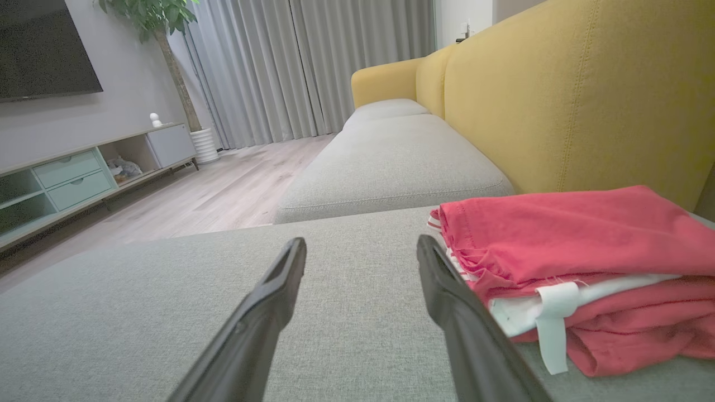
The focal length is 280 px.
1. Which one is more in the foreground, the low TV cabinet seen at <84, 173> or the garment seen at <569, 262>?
garment
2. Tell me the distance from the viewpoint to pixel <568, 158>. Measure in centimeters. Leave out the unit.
50.2
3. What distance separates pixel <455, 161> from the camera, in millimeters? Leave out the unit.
653
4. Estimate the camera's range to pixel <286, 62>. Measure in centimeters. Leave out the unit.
332.9
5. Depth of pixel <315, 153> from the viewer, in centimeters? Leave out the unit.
268.6
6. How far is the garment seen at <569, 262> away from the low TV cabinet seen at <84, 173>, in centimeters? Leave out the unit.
257.1
